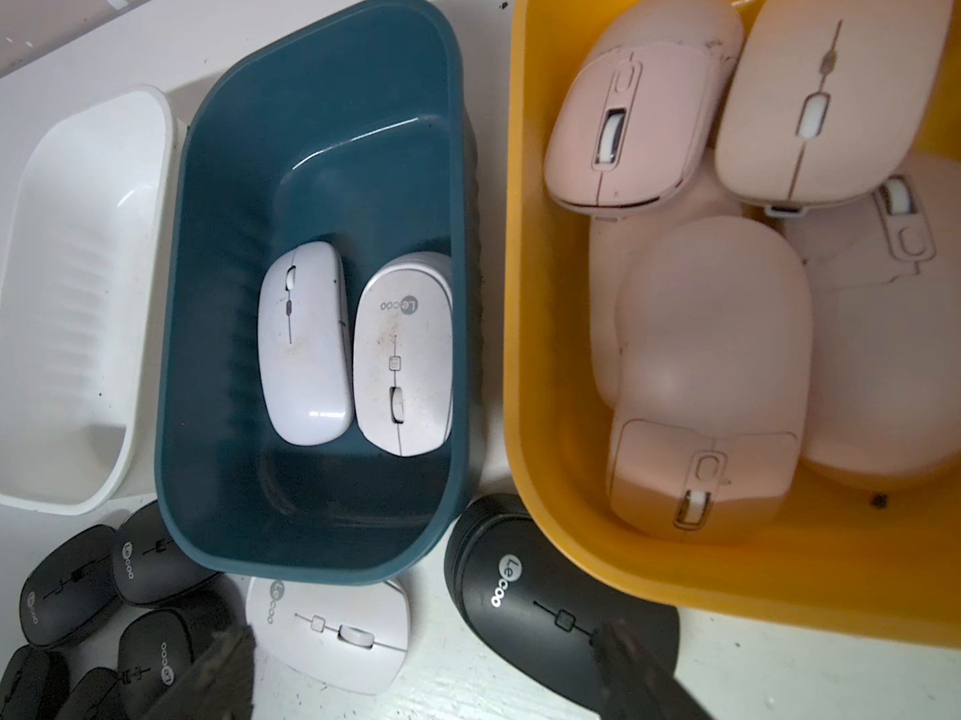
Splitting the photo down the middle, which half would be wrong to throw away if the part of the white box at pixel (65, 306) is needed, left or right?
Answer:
left
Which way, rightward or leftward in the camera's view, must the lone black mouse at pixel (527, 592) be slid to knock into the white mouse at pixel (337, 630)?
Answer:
leftward
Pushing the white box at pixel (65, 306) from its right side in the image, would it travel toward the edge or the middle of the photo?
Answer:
the edge
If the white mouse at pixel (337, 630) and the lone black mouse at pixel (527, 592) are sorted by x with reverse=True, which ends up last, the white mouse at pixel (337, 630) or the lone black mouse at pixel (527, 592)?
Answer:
the white mouse
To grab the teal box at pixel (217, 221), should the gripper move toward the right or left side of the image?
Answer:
left
